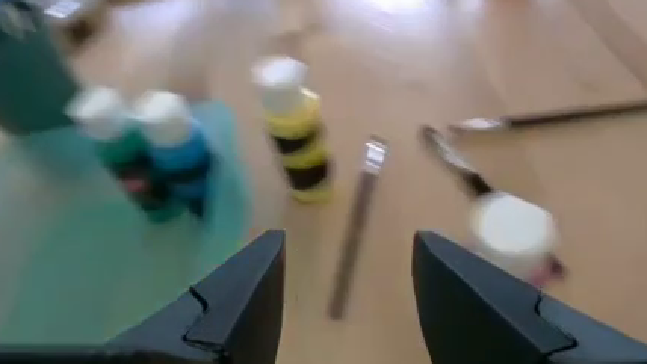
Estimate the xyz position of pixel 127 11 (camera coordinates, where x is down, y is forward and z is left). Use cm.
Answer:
(-20.9, 58.1, 24.0)

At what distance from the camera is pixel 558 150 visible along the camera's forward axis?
326mm

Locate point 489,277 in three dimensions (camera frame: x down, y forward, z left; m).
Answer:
(0.016, 0.082, -0.027)

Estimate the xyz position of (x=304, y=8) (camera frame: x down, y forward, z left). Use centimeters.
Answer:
(-18.2, 50.6, 2.0)

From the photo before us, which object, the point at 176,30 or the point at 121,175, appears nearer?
the point at 121,175

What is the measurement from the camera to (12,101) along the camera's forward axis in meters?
0.329

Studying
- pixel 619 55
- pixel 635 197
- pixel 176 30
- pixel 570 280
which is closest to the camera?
pixel 570 280

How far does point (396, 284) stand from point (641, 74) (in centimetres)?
24.1

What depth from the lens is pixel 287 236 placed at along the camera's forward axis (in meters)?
0.320

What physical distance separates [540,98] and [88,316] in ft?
1.127

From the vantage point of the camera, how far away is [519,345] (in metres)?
0.064

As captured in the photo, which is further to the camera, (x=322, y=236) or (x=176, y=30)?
(x=176, y=30)

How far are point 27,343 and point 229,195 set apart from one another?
0.160m

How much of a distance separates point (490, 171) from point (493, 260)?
6.11 inches

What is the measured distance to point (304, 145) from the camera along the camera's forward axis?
11.66 inches

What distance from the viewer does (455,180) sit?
32.5 cm

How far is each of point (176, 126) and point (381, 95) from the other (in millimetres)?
182

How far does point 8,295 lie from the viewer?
1.076 ft

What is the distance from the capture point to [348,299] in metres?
0.283

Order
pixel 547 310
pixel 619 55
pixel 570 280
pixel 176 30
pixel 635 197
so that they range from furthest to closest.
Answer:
1. pixel 176 30
2. pixel 619 55
3. pixel 635 197
4. pixel 570 280
5. pixel 547 310

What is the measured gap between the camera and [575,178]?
12.14 inches

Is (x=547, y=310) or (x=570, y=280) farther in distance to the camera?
(x=570, y=280)

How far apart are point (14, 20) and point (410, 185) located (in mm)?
315
